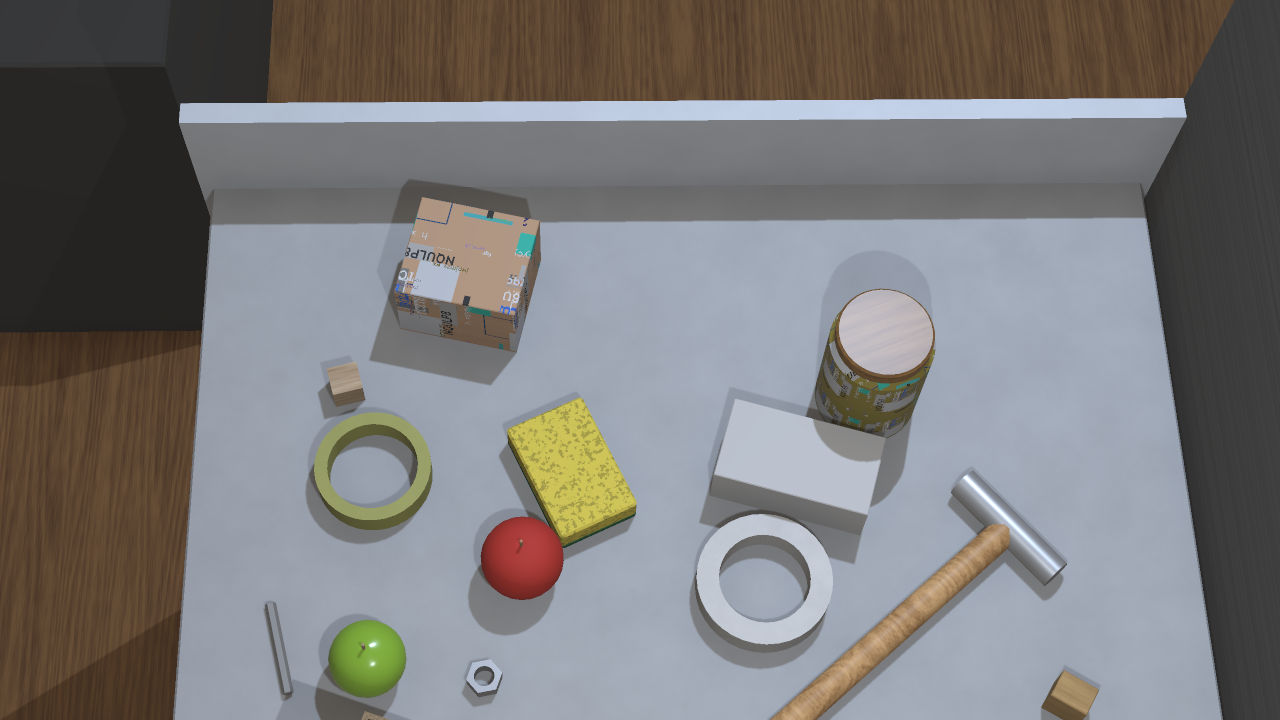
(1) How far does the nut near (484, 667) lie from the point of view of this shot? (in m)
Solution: 1.62
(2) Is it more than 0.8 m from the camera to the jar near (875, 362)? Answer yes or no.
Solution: yes
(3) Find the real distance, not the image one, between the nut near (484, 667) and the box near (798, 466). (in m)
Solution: 0.31
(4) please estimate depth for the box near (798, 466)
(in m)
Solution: 1.65
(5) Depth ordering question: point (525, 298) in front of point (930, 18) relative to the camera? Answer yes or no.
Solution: yes
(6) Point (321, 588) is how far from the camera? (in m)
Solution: 1.65
